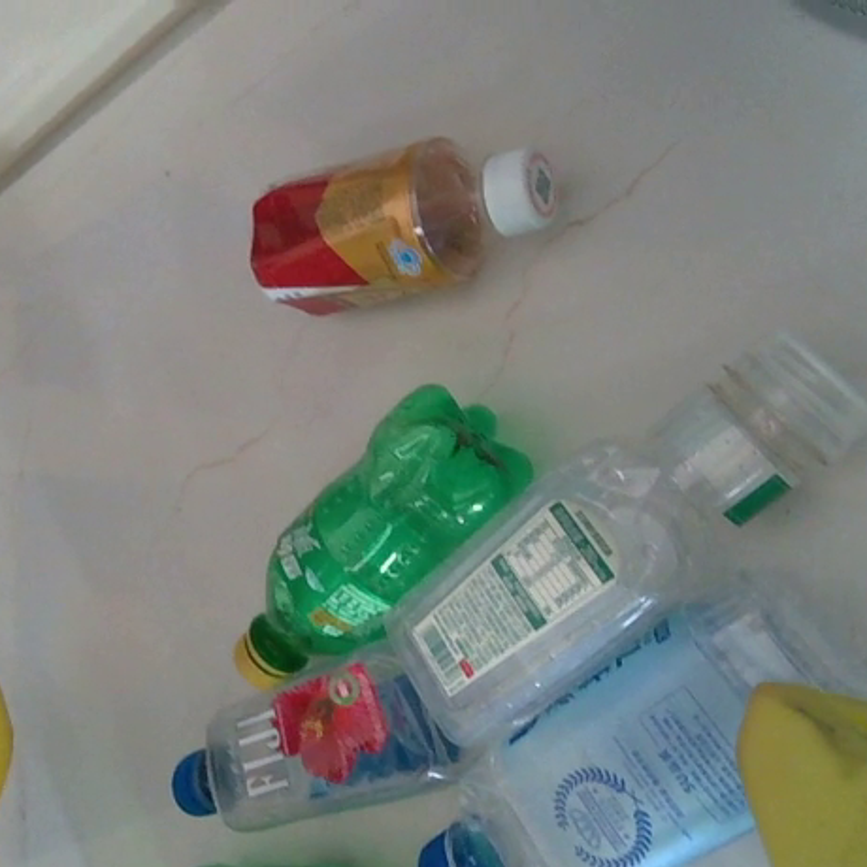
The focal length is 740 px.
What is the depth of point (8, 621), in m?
0.564
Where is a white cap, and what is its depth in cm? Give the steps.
Position in the image: (515, 179)
Edge pixels: (511, 151), (527, 230)
Apparent span = sqrt((527 - 511)**2 + (230 - 151)**2) = 81 px
Actual span ~ 2.9 cm
Distance from the camera = focal length * actual span / apparent span = 740 * 2.9 / 81 = 26.5 cm
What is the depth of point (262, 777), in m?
0.303
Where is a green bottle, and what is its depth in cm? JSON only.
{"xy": [432, 479], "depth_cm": 26.4}
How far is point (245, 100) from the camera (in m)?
0.439
